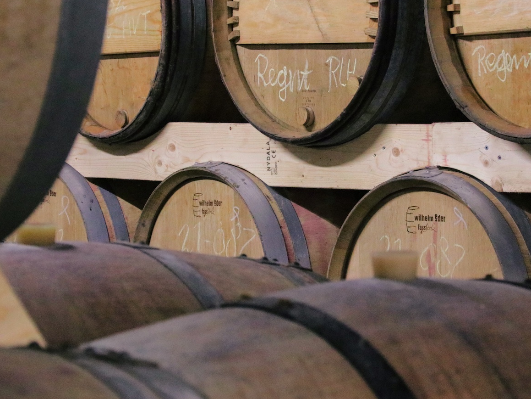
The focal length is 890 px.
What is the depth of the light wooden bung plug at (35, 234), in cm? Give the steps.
Edges: (16, 233), (55, 234)
Actual size ≈ 10.4 cm
Apparent size = √((55 - 16)² + (234 - 233)²) = 39 px
Depth = focal length · actual size / apparent size = 890 · 10.4 / 39 = 237.3 cm
